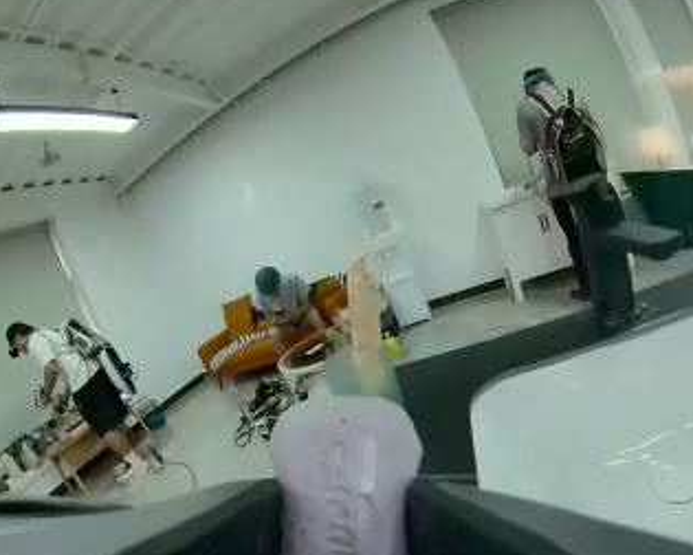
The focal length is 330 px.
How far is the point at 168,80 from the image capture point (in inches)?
91.54

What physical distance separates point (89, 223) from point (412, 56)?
363.4 centimetres

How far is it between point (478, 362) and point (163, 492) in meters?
2.126

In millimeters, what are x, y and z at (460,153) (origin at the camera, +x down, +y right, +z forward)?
(-1018, 918, 2564)

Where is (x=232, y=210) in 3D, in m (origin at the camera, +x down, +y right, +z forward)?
(-0.698, -1.159, 3.276)

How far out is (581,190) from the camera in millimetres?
307

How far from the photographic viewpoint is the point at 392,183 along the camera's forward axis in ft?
9.121

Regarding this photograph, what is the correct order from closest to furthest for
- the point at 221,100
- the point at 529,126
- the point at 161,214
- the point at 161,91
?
the point at 529,126 < the point at 161,91 < the point at 221,100 < the point at 161,214

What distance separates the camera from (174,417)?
287.9 centimetres

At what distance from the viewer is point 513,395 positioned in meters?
0.316

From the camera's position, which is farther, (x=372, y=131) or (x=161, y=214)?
(x=161, y=214)

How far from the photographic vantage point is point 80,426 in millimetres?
2213

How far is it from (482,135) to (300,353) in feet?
7.144

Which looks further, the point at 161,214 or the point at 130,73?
the point at 161,214

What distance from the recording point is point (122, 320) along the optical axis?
10.488 feet

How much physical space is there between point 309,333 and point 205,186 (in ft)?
6.422

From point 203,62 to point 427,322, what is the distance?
9.447 feet

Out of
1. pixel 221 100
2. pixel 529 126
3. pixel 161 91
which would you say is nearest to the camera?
pixel 529 126

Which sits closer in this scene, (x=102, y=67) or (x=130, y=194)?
(x=102, y=67)

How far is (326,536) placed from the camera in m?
0.076

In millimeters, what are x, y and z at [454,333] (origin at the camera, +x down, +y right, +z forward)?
(382, 754, 2218)

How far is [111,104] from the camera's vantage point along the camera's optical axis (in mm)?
2303

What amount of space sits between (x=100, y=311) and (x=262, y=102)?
2684mm
